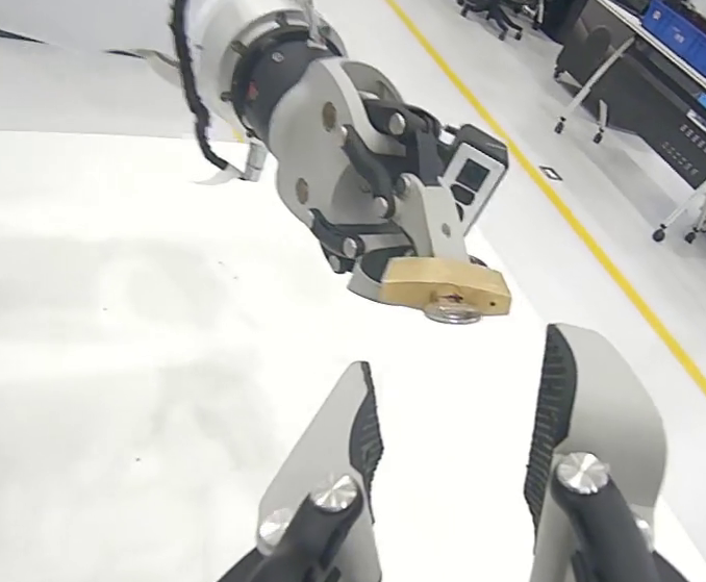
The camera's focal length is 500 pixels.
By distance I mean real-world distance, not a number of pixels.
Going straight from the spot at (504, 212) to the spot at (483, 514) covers two hundred seventeen centimetres.
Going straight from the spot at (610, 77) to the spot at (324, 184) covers three hundred sixty-eight centimetres.
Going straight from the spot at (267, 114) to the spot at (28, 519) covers thirty centimetres.
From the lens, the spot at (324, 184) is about twenty-four centimetres away.
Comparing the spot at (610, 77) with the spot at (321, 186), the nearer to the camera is the spot at (321, 186).
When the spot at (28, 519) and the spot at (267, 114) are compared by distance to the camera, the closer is the spot at (267, 114).
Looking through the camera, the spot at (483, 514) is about thirty-nine centimetres away.
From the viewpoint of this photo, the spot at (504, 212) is two hundred thirty-nine centimetres away.
